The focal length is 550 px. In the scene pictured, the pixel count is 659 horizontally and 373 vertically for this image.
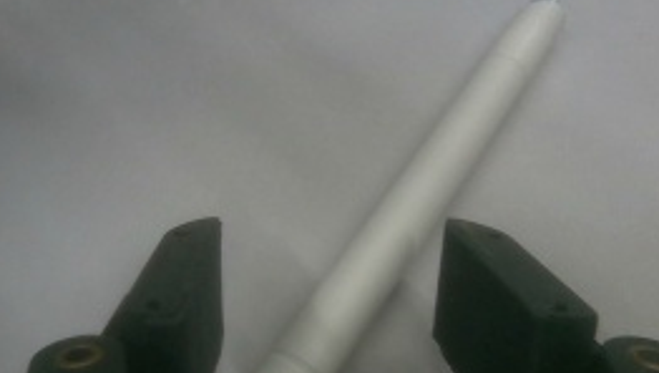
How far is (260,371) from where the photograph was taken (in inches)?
3.98

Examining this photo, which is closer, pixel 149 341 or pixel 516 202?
pixel 149 341

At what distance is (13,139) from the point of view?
0.137 meters

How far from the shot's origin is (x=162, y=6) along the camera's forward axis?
0.540 ft

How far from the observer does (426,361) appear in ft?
0.364

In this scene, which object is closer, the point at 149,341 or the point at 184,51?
the point at 149,341

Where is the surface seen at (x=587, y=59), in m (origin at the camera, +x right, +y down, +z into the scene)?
(0.069, -0.034, 0.157)

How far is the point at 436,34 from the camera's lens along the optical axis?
16.1cm

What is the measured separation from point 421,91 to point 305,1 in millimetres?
47

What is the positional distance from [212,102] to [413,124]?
5.3 centimetres

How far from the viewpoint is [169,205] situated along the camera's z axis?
0.129m

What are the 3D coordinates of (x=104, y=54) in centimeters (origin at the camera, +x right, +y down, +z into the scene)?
(-6.4, -3.8, 15.4)

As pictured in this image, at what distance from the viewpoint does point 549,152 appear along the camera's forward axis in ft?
0.459

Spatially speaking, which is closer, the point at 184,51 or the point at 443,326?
the point at 443,326

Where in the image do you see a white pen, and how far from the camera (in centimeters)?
[391,233], 12.0 centimeters

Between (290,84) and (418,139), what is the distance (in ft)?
0.123

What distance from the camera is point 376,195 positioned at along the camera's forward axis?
132 millimetres
